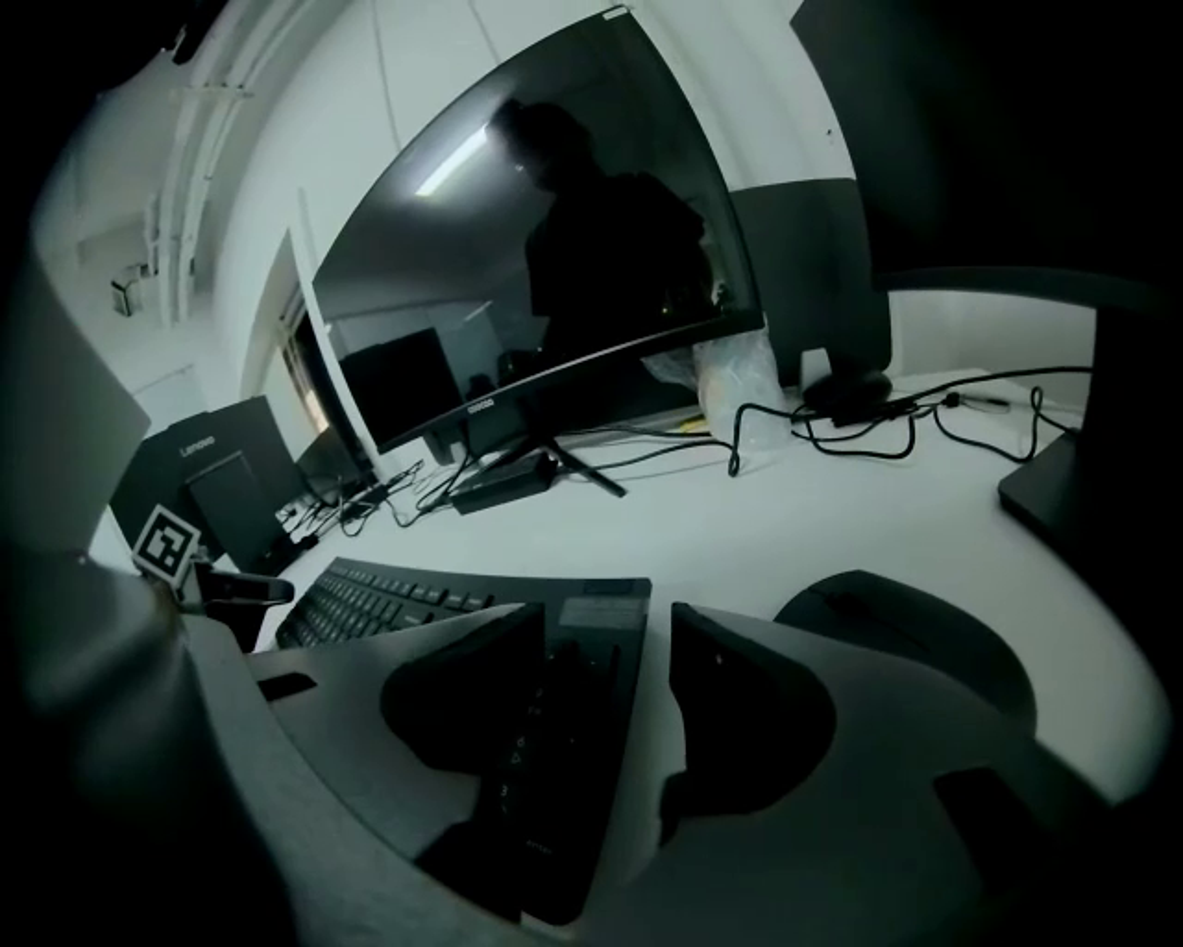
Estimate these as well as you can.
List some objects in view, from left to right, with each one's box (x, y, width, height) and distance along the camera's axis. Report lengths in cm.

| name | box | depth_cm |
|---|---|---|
| black power adapter | [449, 453, 109, 61] | 30.2 |
| clear plastic bag | [645, 329, 146, 122] | 23.6 |

